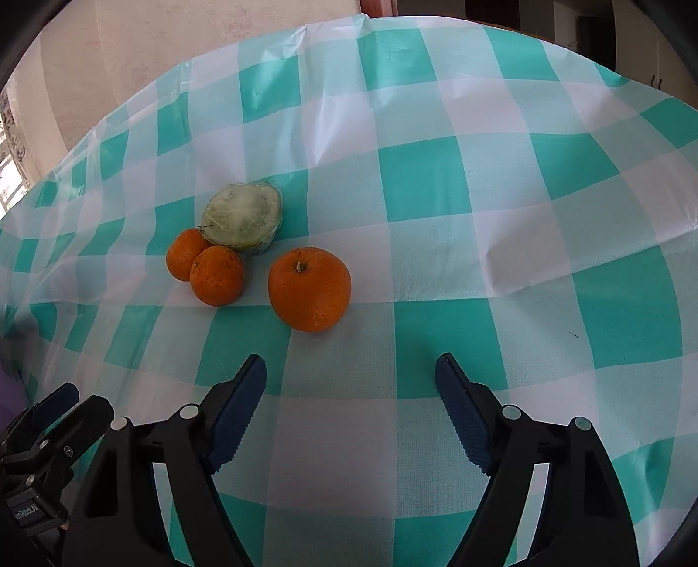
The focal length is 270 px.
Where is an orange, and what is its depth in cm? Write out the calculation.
Location: (309, 284)
Opposite edges: (309, 247), (309, 332)
Span in pixels = 332 − 247 = 85 px
True span ≈ 4.3 cm
Depth = focal length × true span ÷ span in pixels = 270 × 4.3 ÷ 85 = 13.7 cm
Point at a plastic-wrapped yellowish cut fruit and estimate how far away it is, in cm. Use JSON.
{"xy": [241, 217], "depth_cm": 16.9}
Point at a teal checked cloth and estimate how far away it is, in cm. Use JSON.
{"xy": [502, 193], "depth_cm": 14.9}
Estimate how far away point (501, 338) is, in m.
0.128
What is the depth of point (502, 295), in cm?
14.3
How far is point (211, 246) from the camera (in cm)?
15.5
